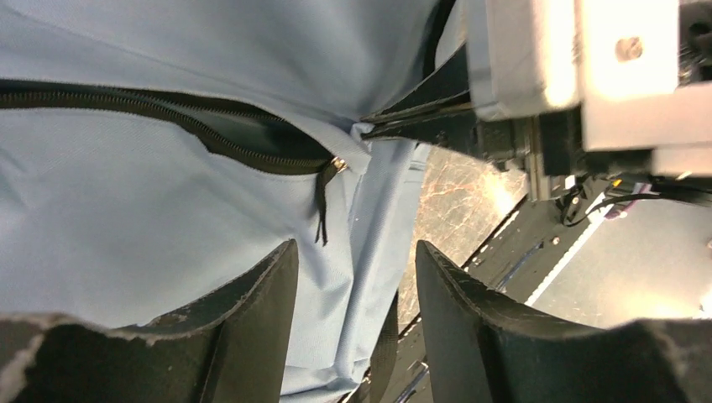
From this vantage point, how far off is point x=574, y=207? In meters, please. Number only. 0.451
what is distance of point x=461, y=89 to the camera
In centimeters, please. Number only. 16.1
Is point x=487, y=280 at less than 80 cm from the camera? Yes.
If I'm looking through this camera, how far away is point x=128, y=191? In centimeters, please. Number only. 19.7
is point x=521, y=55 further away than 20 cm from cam No.
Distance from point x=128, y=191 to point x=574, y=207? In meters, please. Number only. 0.469
